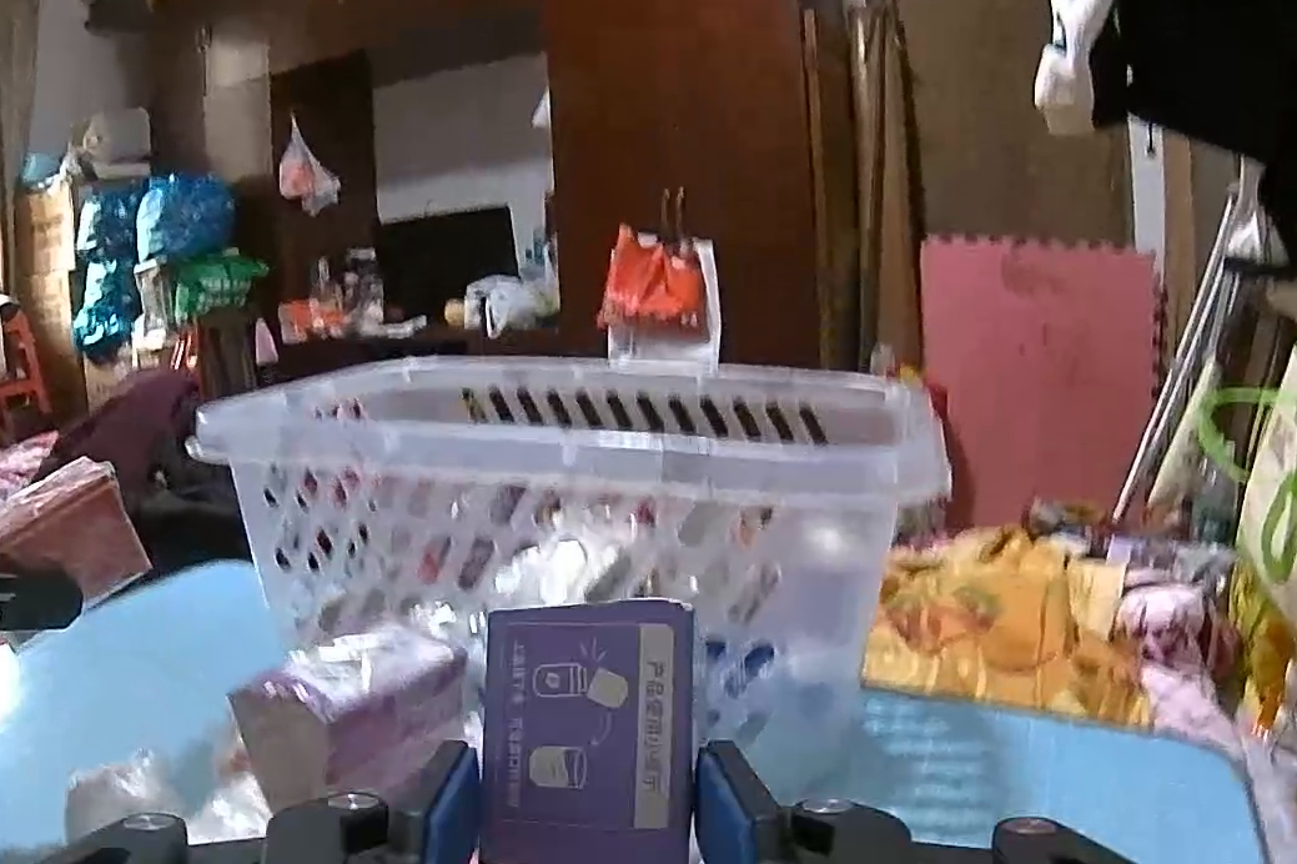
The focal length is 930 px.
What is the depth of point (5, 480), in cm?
171.2
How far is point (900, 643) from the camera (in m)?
0.89
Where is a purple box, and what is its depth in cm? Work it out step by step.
Location: (588, 742)
Edge pixels: (483, 735), (696, 742)
Apparent size = √((696 - 483)² + (742 - 735)²) = 213 px
Real size ≈ 3.0 cm
Distance = focal length × real size / apparent size = 930 × 3.0 / 213 = 13.1 cm
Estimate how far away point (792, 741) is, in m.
0.31
